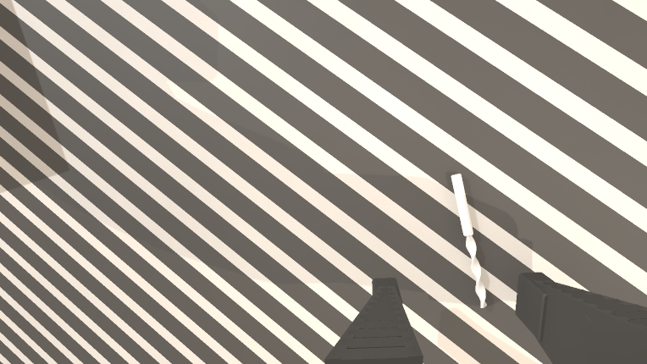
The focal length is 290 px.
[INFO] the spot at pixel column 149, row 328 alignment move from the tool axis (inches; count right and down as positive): -6.4, 2.0
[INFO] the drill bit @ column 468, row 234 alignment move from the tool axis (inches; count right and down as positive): 0.3, -0.9
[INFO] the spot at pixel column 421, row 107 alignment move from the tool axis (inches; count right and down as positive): -0.5, -2.8
